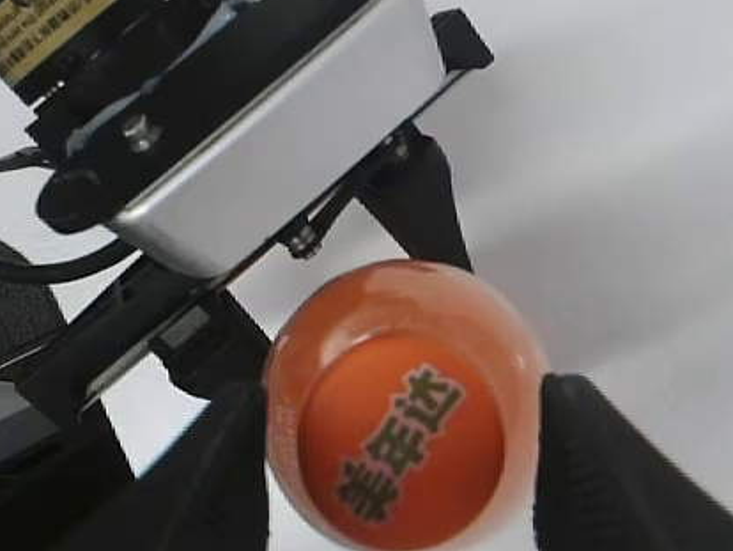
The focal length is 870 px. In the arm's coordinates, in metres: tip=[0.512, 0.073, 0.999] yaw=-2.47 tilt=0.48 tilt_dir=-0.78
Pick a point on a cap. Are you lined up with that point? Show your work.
Cap: pixel (401, 438)
Spot straight below the gripper: (404, 446)
Error right in the picture: about 0.000 m
Error up in the picture: about 0.001 m
Picture right, in the arm's axes = (cos(yaw), sin(yaw)) = (cos(-2.47), sin(-2.47)) = (-0.783, -0.622)
Picture up, in the arm's axes = (-sin(yaw), cos(yaw)) = (0.622, -0.783)
Move = error right * picture right + error up * picture up = 0.000 * (-0.783, -0.622) + 0.001 * (0.622, -0.783) = (0.001, -0.001) m
Target = tip + move = (0.512, 0.073) + (0.001, -0.001) = (0.513, 0.072) m
Length of the move = sqrt(0.001^2 + (-0.001)^2) = 0.001 m
Lined up (within 0.02 m)? 0.001 < 0.02, so yes
